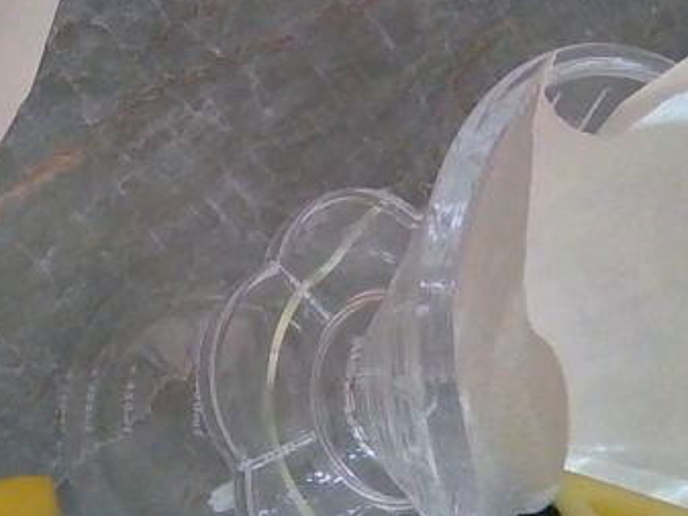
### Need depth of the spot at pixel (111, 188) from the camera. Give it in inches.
It's 10.9 inches away.

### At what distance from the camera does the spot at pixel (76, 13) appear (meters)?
The camera is 0.283 meters from the spot at pixel (76, 13).

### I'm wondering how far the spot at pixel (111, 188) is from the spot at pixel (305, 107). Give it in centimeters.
Estimated: 9.3 centimeters.

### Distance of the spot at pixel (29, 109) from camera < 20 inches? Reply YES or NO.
YES.

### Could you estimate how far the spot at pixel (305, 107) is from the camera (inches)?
Maybe 13.0 inches.

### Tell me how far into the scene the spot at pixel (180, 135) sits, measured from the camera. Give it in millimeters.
I'd say 296 millimeters.

